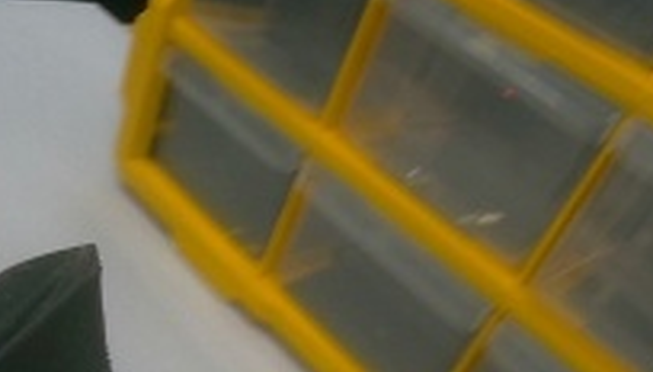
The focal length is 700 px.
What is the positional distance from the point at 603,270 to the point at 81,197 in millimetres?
306

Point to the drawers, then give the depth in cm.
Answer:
[513,165], 28.9 cm

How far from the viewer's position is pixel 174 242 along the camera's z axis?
1.380 ft

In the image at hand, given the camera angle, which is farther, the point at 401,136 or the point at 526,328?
the point at 401,136

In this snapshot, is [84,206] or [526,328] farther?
[84,206]

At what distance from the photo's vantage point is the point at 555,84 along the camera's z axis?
10.35 inches

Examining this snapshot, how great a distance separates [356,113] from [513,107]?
0.079 metres

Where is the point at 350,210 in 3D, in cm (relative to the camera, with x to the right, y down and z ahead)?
(1.1, 1.2, 33.0)

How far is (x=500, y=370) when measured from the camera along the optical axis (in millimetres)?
297

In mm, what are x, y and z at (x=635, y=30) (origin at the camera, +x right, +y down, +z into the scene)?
(109, -54, 250)

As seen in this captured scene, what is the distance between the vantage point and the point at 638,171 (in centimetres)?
24.8

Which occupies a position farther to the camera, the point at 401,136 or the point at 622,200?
the point at 401,136

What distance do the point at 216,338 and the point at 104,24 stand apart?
403 millimetres

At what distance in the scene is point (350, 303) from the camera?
1.152 feet

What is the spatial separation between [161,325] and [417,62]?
0.187 meters

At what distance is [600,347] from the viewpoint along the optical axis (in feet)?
0.873

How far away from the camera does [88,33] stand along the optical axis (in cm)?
63.2

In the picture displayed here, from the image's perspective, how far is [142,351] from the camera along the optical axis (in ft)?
1.123
